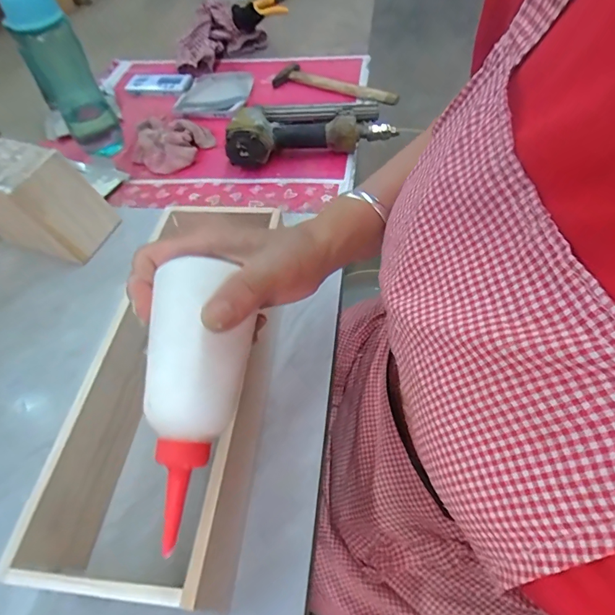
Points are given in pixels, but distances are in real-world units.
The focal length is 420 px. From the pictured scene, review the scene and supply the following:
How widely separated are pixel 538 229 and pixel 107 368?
1.059 feet

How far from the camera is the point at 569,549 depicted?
143 millimetres

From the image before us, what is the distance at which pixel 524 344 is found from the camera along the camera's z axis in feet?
0.517

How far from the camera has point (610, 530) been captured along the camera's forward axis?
132 millimetres

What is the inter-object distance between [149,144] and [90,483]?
1.789 ft

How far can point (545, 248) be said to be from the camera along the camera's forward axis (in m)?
0.163

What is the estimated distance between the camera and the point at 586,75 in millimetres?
159

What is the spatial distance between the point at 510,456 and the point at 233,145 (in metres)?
0.557

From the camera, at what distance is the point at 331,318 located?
0.453 meters

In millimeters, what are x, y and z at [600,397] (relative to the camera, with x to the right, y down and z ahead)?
(94, 29, 134)

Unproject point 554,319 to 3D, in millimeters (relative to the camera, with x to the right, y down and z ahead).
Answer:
(92, 4, 155)

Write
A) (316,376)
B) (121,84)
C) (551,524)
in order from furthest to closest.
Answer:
(121,84)
(316,376)
(551,524)

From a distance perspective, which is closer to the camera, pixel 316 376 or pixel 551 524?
pixel 551 524

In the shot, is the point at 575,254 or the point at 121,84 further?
the point at 121,84

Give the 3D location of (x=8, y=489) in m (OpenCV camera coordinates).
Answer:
(-0.260, 0.159, 0.362)

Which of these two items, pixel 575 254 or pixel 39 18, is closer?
pixel 575 254

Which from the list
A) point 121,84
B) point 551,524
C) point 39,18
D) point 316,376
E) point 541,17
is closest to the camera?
point 551,524

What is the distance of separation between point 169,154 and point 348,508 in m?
0.573

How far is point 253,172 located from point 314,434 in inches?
16.13

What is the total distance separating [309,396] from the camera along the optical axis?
39.3cm

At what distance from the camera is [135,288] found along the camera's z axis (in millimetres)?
253

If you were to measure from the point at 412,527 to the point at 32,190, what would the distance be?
0.521 meters

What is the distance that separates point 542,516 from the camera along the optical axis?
5.89 inches
